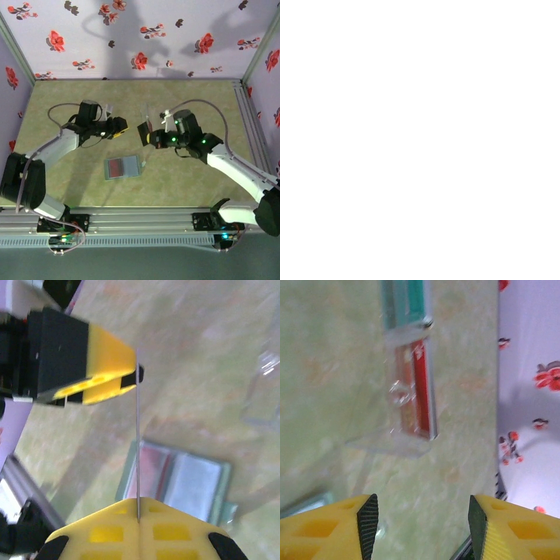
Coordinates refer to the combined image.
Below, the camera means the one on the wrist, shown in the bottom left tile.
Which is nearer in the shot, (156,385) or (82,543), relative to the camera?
(82,543)

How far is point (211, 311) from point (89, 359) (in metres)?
0.273

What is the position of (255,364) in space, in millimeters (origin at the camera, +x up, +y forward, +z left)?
(68, 281, -141)

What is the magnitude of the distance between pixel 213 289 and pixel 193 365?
126 mm

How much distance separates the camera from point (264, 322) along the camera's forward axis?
11.28 inches

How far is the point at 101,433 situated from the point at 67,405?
0.158m

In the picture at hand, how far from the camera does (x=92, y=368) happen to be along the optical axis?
0.145 m

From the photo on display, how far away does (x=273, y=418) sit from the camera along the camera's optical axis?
0.252m

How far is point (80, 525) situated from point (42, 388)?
0.103 m

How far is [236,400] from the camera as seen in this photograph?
28.4cm

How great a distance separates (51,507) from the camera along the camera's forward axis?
18.58 inches

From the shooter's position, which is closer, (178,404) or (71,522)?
(178,404)

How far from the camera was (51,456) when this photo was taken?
52.1 cm

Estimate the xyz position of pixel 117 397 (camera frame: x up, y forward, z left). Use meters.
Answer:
(0.041, 0.426, 0.041)

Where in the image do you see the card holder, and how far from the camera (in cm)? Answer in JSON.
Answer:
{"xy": [194, 481], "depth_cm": 28.2}

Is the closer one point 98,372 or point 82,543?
point 82,543

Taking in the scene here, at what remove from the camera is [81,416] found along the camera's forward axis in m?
0.485

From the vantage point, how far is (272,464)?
24.1cm
